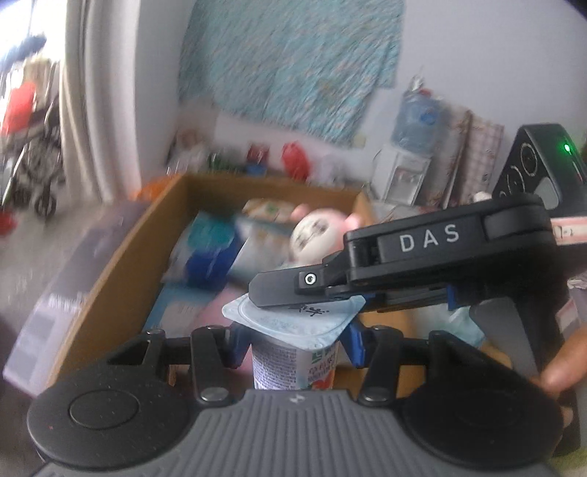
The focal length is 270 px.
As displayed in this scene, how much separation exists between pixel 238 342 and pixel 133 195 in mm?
1531

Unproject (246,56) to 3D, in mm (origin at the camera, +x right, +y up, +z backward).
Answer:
(-306, 1205, -1372)

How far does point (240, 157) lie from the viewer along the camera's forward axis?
1.821 m

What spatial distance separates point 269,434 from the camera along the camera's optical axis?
47 millimetres

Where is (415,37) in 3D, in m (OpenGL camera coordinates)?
(0.756, 1.337, -1.199)

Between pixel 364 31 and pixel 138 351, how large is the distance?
6.108ft

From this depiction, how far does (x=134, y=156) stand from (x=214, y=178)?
47.09 inches

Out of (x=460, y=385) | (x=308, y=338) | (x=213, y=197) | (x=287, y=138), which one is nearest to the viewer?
(x=460, y=385)

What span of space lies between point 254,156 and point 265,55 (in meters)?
0.712

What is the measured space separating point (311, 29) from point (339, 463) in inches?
72.67

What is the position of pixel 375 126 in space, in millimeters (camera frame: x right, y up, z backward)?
(530, 820, -1631)

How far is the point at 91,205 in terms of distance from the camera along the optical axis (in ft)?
4.179

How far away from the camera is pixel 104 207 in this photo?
1.276m

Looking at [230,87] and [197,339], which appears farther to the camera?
[230,87]

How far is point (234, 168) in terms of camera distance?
5.739ft

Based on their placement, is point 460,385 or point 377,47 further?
point 377,47

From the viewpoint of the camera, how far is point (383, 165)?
1672mm

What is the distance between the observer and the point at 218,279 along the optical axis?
316 millimetres

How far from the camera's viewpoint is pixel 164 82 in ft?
4.244

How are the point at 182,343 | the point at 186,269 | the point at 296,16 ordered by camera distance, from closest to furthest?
1. the point at 182,343
2. the point at 186,269
3. the point at 296,16

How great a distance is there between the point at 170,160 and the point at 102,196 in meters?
0.498

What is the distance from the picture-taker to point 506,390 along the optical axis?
49mm

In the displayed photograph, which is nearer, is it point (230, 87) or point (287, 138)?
point (230, 87)
